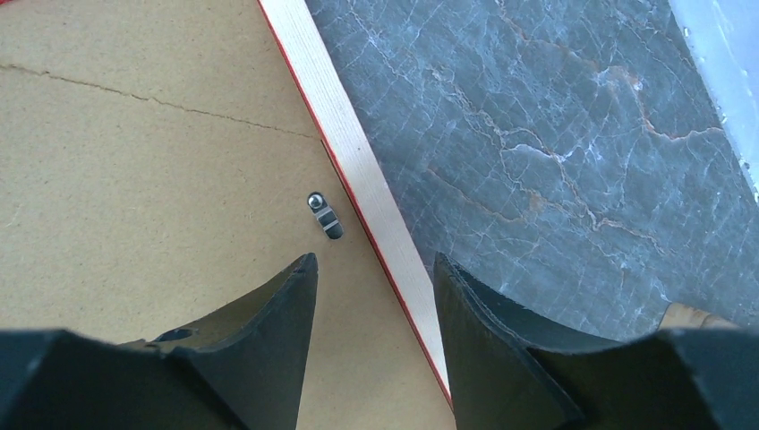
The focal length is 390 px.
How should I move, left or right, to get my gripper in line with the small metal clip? left
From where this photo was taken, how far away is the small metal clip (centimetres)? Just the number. 16.9
